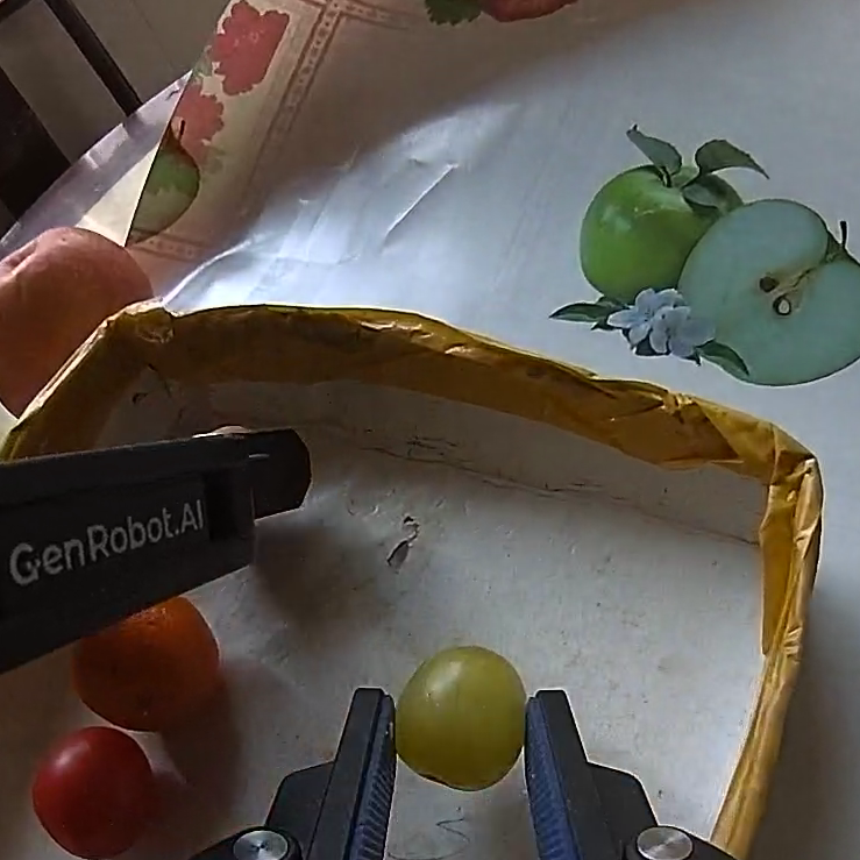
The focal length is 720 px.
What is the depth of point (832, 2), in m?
0.186
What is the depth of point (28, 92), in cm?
77.0
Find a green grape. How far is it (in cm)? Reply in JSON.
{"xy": [462, 716], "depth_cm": 11.9}
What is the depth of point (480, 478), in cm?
17.5
